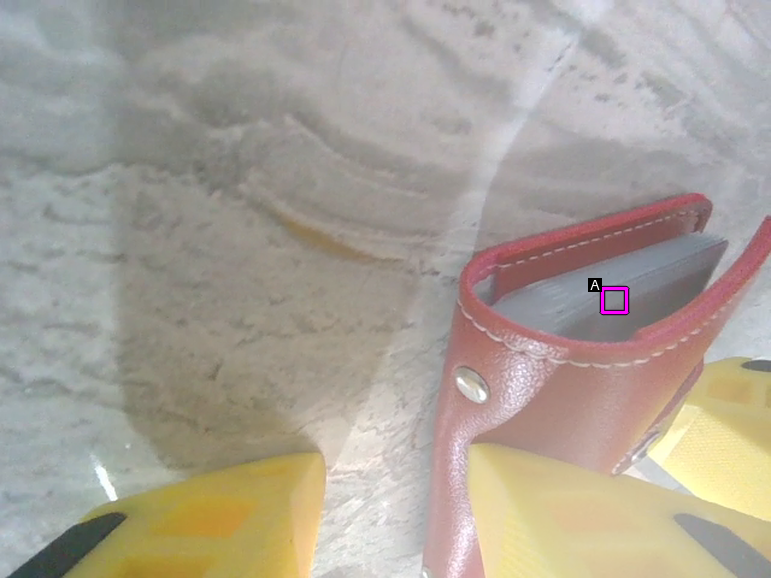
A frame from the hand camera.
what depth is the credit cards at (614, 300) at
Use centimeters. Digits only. 8
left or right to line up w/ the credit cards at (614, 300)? right
